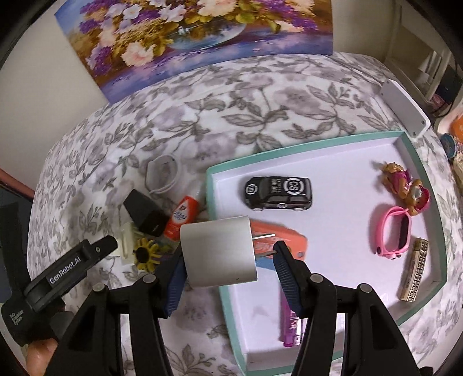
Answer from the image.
1. Tell me the distance between the camera and the glossy black toy car.
roughly 17.1 cm
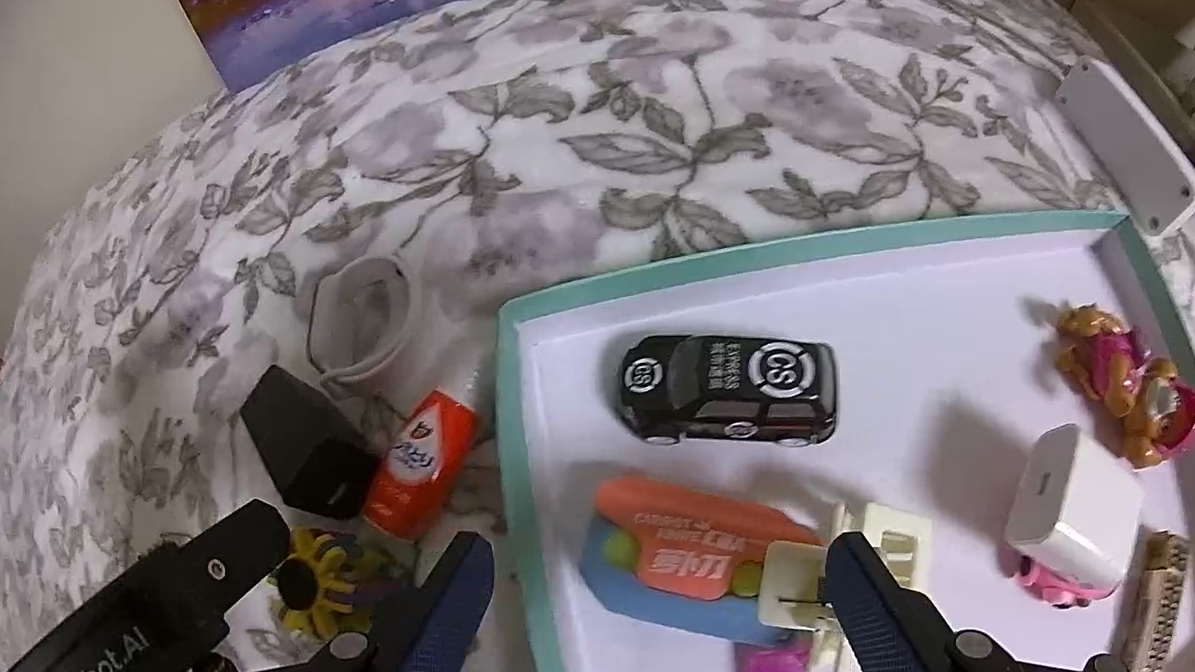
2. Tell me the distance between the camera and the toy car at (x=684, y=386).
roughly 15.9 cm
